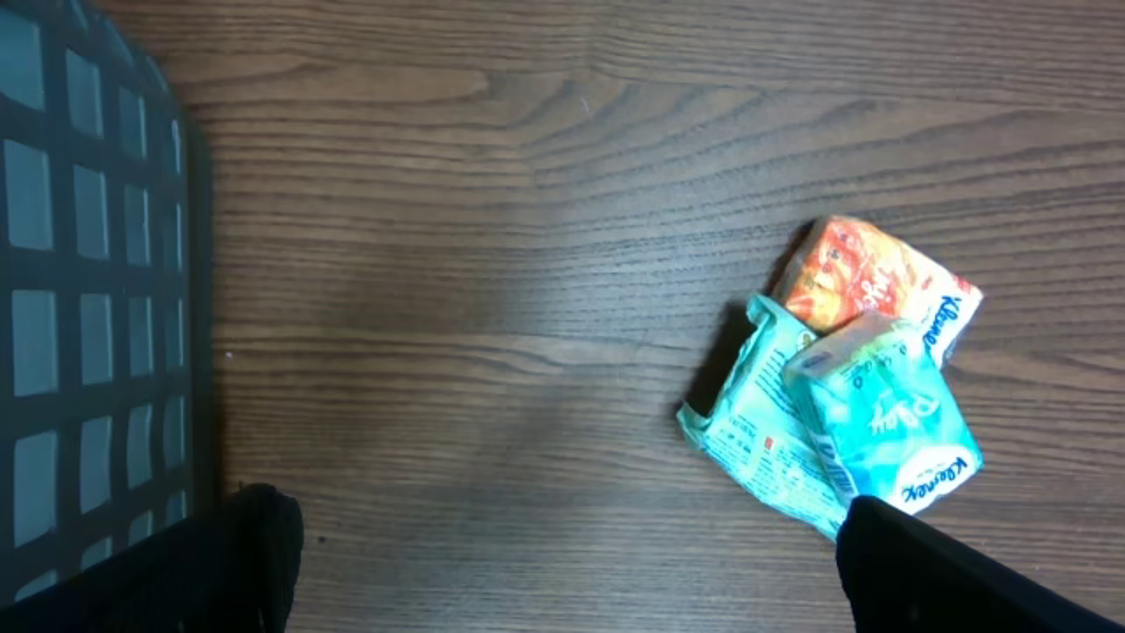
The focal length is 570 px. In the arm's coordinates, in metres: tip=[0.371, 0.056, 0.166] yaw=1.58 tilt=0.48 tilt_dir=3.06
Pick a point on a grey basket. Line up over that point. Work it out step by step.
Grey basket: at (108, 473)
Where the gripper would land: (544, 397)
Offset right in the picture: about -0.131 m
Offset up in the picture: about -0.013 m
Picture right, in the arm's axes = (cos(yaw), sin(yaw)) = (cos(1.58), sin(1.58)) = (-0.009, 1.000)
Picture up, in the arm's axes = (-sin(yaw), cos(yaw)) = (-1.000, -0.009)
Move = offset right * picture right + offset up * picture up = -0.131 * (-0.009, 1.000) + (-0.013) * (-1.000, -0.009) = (0.014, -0.131) m
New position = tip + move = (0.371, 0.056) + (0.014, -0.131) = (0.385, -0.075) m
Length of the move = sqrt(0.014^2 + (-0.131)^2) = 0.132 m
Lined up before moving (within 0.02 m)? 0.132 >= 0.02, so no
